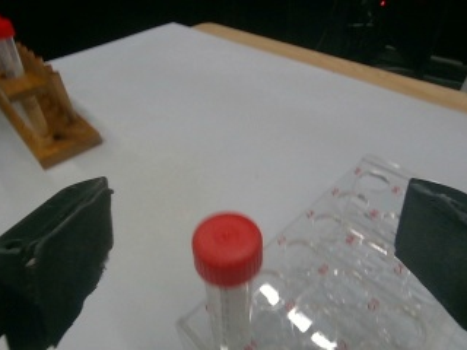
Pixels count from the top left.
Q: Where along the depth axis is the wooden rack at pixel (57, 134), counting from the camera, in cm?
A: 34.7 centimetres.
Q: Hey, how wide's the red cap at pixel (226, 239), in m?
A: 0.020 metres.
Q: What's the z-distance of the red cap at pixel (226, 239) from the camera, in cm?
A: 9.2 centimetres.
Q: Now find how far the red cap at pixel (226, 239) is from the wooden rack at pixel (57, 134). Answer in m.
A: 0.320 metres.
